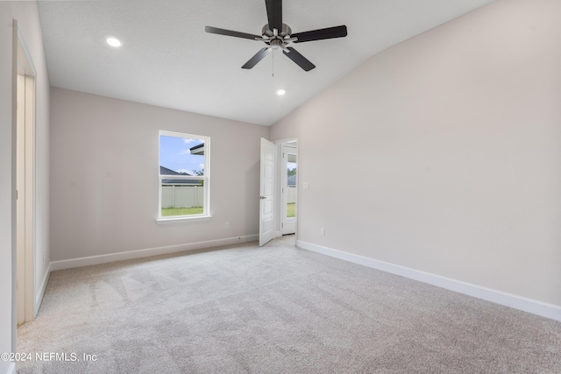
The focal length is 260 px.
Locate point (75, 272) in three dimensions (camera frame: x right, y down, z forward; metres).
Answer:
(-2.71, 1.14, 3.42)

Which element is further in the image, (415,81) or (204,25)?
(415,81)

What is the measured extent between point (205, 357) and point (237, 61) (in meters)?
3.27

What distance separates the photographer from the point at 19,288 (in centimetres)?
215

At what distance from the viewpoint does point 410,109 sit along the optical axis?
3371mm

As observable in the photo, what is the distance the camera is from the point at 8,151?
146 centimetres

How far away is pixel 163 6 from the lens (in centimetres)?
247

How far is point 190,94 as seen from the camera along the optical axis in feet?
13.2

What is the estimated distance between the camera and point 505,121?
2.63 m

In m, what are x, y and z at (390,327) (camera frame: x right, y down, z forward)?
(0.94, 1.20, 2.20)

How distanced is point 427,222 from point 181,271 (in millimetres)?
3272

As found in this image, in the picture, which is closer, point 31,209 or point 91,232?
point 31,209

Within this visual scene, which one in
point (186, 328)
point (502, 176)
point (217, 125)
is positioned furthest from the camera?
point (217, 125)

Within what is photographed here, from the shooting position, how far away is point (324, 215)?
4.45m

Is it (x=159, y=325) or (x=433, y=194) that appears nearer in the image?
(x=159, y=325)

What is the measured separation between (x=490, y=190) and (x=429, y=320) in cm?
151

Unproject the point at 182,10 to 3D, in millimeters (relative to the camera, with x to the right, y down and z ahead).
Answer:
(-967, -1744, 2553)

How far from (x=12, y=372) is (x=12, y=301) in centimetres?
39

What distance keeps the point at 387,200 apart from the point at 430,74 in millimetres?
1658

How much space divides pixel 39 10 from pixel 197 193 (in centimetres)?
311

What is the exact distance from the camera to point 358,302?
2.65m

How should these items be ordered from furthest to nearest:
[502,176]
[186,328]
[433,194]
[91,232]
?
1. [91,232]
2. [433,194]
3. [502,176]
4. [186,328]

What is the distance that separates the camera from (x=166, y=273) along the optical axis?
11.2 feet
